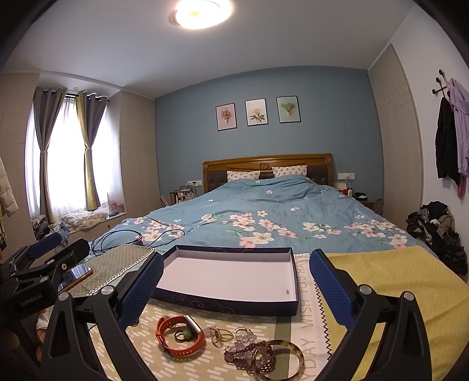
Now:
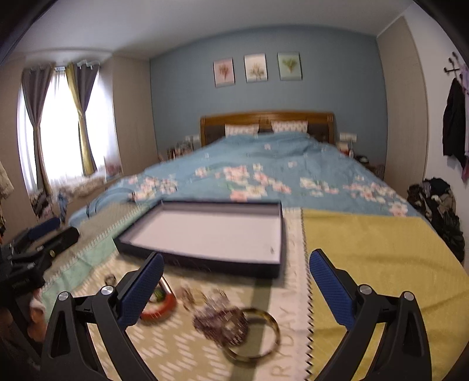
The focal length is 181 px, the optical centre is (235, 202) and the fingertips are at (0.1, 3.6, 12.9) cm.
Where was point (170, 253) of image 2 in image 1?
[192, 295]
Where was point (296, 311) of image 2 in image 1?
[315, 340]
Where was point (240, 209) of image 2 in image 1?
[253, 255]
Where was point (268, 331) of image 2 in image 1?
[293, 358]
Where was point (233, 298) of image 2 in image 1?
[258, 334]
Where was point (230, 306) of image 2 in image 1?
[257, 340]
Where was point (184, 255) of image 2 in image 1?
[207, 297]
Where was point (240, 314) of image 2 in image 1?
[267, 346]
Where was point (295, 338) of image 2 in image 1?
[316, 361]
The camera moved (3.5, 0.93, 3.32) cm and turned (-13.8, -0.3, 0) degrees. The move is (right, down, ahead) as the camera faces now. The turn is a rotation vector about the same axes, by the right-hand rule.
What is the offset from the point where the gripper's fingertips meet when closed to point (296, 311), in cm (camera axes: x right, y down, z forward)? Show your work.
In image 1: (315, 340)
Lens distortion: too large to triangulate
Depth ≈ 17.2 cm
Right of the camera ≈ 7.0 cm
Down from the camera ≈ 12.6 cm
From the fingertips = (right, down, depth) − fingertips = (7.0, 12.6, 17.2) − (0.1, 3.6, 12.9) = (6.9, 9.0, 4.3) cm
If I closed now, would that point be between the fingertips? no
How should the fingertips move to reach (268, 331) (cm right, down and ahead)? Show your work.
In image 1: (293, 358)
Lens distortion: too large to triangulate
Depth ≈ 15.4 cm
Right of the camera ≈ 3.5 cm
Down from the camera ≈ 13.7 cm
From the fingertips = (right, down, depth) − fingertips = (3.5, 13.7, 15.4) − (0.1, 3.6, 12.9) = (3.4, 10.1, 2.5) cm
If I closed now, would that point be between the fingertips? no
